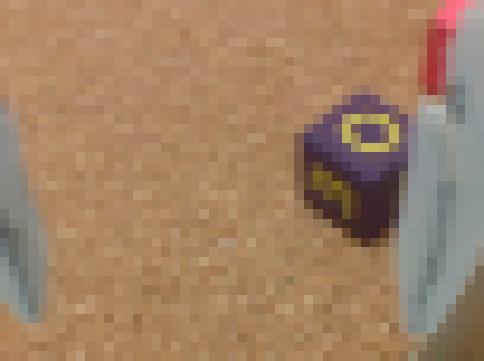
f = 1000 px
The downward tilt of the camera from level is 47 deg.
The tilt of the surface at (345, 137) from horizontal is 1 deg.
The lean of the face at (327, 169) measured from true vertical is 3 deg.
